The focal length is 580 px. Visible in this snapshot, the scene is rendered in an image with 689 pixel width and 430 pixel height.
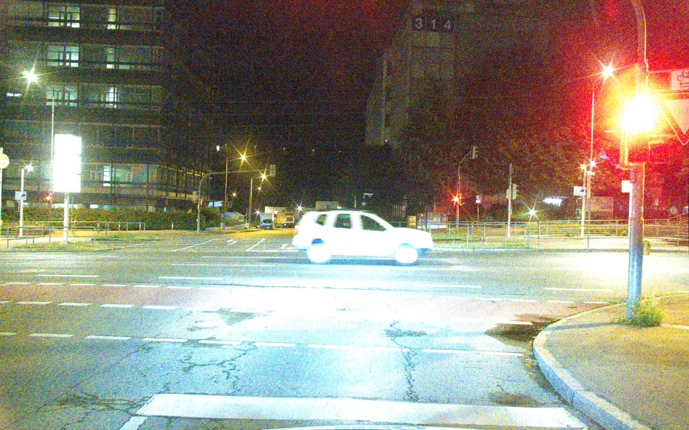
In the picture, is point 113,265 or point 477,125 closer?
point 113,265

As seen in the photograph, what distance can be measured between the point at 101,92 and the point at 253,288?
5411cm

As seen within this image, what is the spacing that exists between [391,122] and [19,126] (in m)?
42.1

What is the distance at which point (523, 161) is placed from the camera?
52450 mm

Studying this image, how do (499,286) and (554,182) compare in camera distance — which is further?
(554,182)

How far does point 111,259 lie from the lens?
19623mm

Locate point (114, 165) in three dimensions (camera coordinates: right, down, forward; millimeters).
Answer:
(-23852, -4507, 58644)

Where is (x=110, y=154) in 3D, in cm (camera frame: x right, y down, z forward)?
(-2430, -552, 5868)

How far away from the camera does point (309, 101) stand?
1088 inches

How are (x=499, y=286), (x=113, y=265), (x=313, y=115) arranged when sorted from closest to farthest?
1. (x=499, y=286)
2. (x=113, y=265)
3. (x=313, y=115)

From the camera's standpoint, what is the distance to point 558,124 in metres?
51.6

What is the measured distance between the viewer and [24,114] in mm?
58056

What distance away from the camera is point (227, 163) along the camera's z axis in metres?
68.0

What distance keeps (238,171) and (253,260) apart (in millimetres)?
34474

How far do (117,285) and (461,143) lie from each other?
4422 centimetres

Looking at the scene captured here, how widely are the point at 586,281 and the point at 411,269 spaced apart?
15.4 feet

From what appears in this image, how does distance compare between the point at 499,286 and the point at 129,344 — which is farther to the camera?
the point at 499,286

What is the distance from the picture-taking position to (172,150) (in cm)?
6111

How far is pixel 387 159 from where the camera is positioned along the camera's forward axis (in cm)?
5932

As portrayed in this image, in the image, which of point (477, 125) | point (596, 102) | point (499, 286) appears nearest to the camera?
point (499, 286)

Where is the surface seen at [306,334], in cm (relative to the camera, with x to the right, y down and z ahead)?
(-58, 154, 761)

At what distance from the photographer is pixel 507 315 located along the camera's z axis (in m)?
9.63

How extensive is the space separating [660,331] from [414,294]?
15.8 feet
